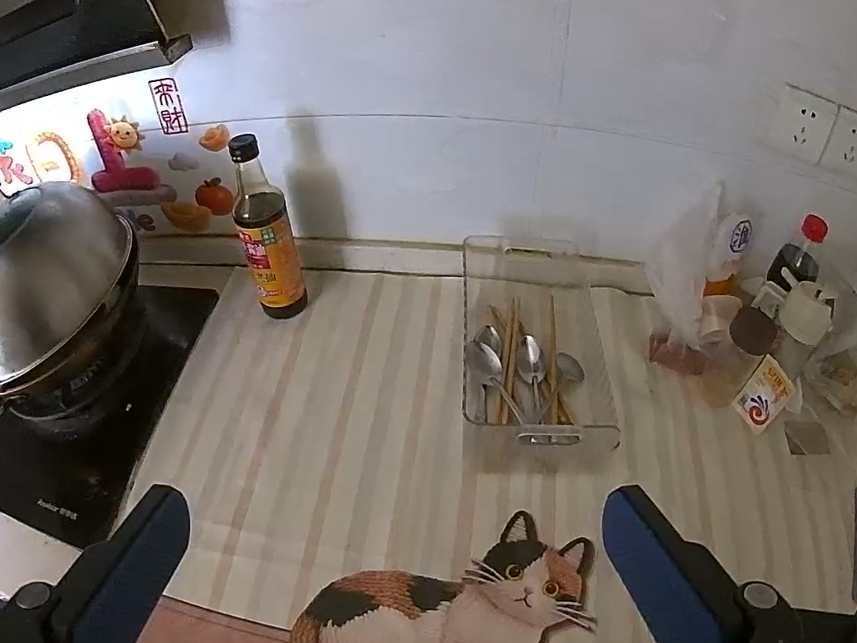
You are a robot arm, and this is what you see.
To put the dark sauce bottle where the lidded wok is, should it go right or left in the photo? left
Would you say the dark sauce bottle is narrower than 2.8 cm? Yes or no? no
